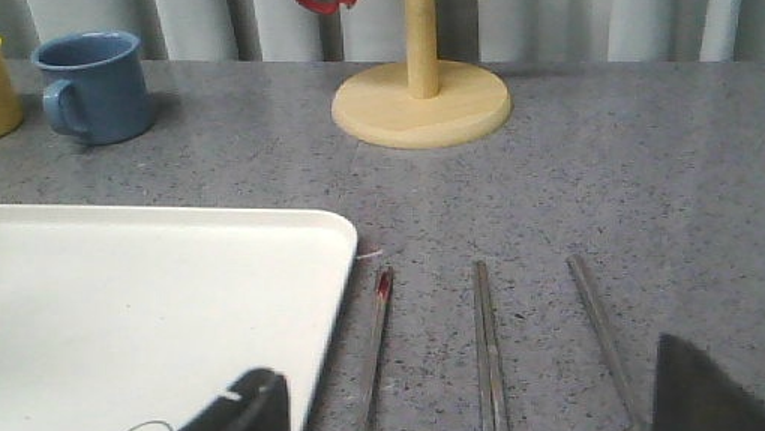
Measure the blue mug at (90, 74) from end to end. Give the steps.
Actual size ≈ 9.1 cm
Edges: (82, 33), (103, 143)
Size in pixels = √((103 - 82)² + (143 - 33)²) = 112 px
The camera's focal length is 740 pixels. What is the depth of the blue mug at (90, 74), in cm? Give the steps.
Distance = focal length × actual size / size in pixels = 740 × 9.1 / 112 = 60.1 cm
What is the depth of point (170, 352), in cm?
38.5
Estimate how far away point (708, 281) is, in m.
0.426
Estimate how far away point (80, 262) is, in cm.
44.8
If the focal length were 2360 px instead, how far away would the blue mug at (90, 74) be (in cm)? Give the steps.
Distance = focal length × actual size / size in pixels = 2360 × 9.1 / 112 = 191.8 cm
